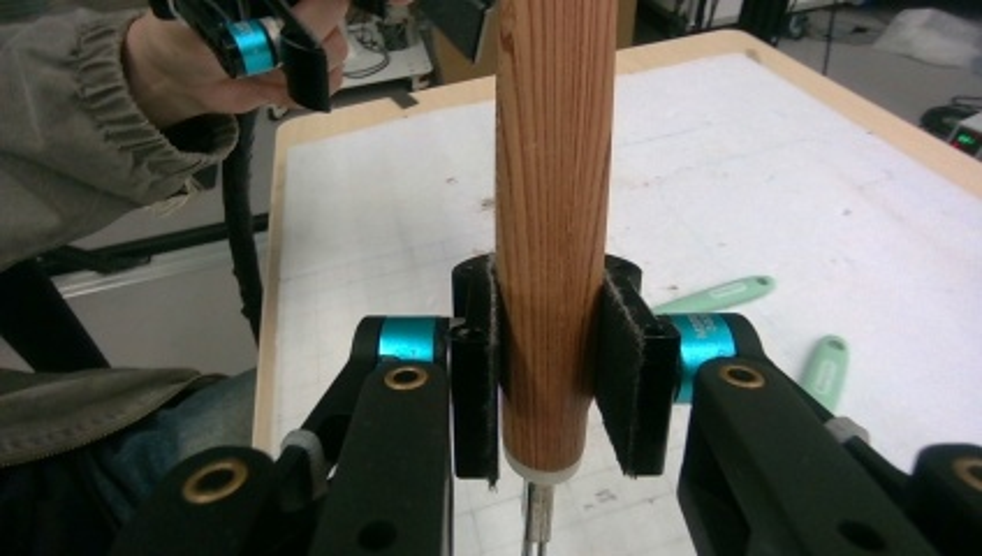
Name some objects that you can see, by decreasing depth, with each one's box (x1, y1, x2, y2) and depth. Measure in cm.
clear plastic bag: [873, 9, 982, 72]; 188.0 cm
light green utensil: [653, 276, 776, 315]; 31.5 cm
light green utensil: [801, 336, 848, 412]; 26.7 cm

